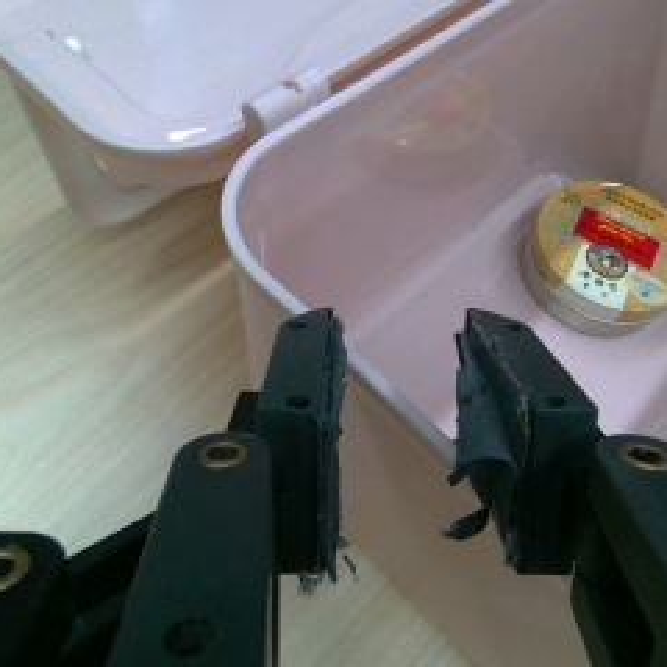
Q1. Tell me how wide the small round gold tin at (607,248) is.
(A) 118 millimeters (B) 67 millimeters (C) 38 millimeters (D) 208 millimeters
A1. (B) 67 millimeters

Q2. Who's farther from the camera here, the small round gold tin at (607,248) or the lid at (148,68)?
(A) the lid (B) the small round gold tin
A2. (B) the small round gold tin

